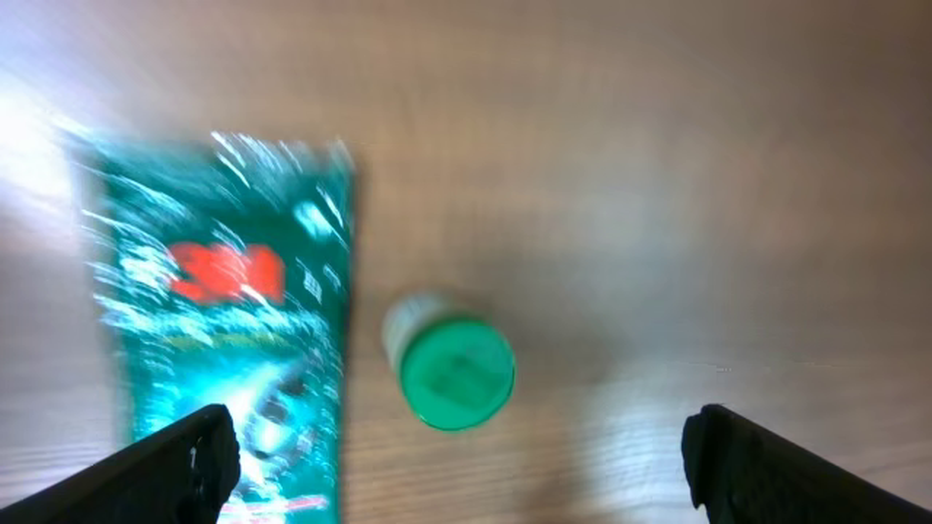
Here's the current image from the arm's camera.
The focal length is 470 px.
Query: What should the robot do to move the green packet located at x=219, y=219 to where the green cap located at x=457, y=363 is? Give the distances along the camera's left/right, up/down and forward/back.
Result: right: 15.3 cm, down: 8.6 cm, back: 2.9 cm
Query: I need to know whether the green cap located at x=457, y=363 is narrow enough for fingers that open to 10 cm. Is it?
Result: yes
